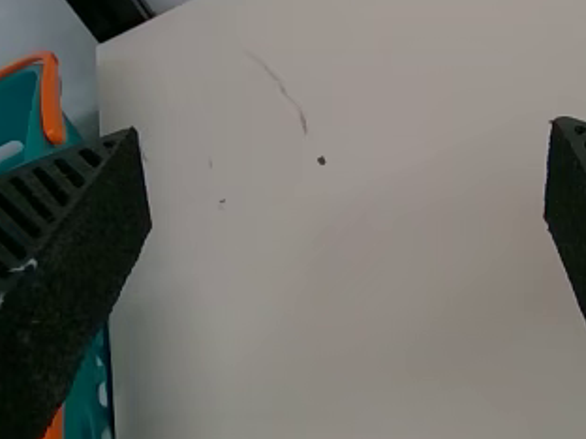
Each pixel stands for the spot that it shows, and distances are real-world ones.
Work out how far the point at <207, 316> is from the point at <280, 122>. about 12.3 cm
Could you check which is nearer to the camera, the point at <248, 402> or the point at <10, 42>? the point at <248, 402>
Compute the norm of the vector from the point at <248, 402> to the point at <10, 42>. about 40.9 cm
